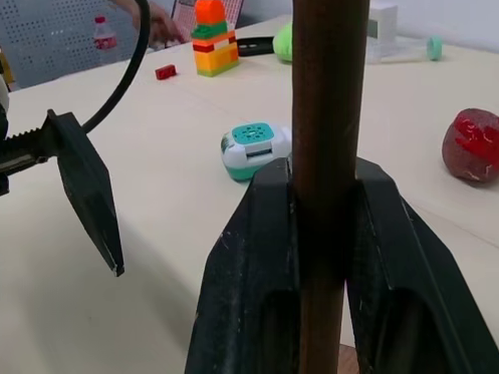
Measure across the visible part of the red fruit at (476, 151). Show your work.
Actual size ≈ 5.7 cm
Edges: (469, 181), (487, 111)
Apparent size = √((487 − 469)² + (181 − 111)²) = 72 px
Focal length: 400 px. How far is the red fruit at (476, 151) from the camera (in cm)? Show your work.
Distance from the camera = focal length × actual size ÷ apparent size = 400 × 5.7 ÷ 72 = 31.7 cm
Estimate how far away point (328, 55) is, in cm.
6.4
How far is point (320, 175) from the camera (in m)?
0.072
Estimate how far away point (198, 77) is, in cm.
60.6
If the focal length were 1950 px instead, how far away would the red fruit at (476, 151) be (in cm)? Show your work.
Distance from the camera = focal length × actual size ÷ apparent size = 1950 × 5.7 ÷ 72 = 154.4 cm
